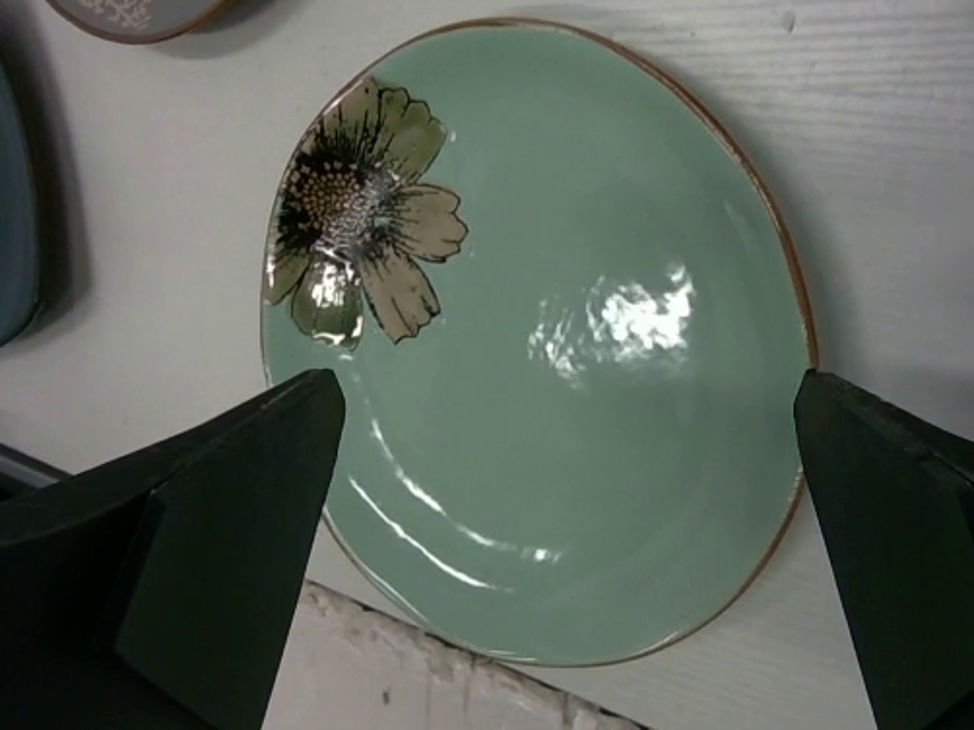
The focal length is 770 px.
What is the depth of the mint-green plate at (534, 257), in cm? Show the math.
True size ~ 19.3 cm
Opposite edges: (420, 37), (663, 644)
Size in pixels = sqrt((663 - 420)**2 + (644 - 37)**2) = 654 px
Distance = focal length * true size / size in pixels = 770 * 19.3 / 654 = 22.7 cm
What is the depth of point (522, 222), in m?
0.241
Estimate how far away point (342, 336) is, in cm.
27.6
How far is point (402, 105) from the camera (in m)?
0.244
